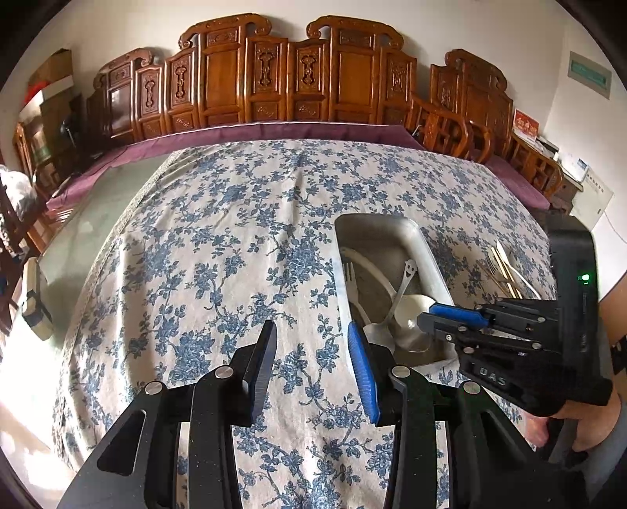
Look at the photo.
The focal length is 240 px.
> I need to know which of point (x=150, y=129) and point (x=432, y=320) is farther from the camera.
Point (x=150, y=129).
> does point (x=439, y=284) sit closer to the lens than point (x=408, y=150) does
Yes.
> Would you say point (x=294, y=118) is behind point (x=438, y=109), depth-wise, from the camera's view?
Yes.
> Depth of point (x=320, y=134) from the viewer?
95.0 cm.
